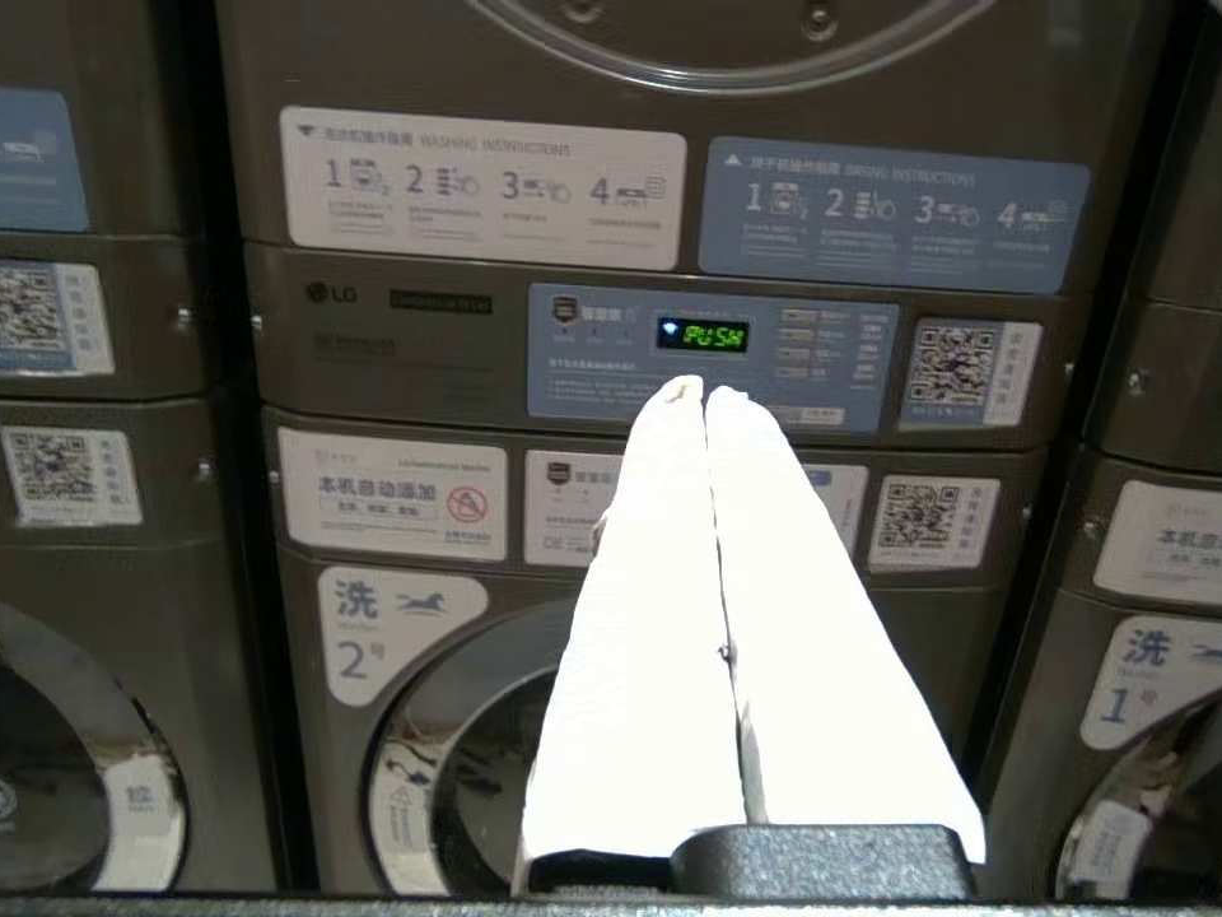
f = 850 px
**Question:** In a mirror-image copy of this photo, is the blue label near (849,214) to the right or left of the white label near (407,182)?
**Answer:** left

**Question:** If the arm picks up the white label near (407,182) and sets it down on the blue label near (849,214), is its sideways motion in the image rightward?
**Answer:** yes

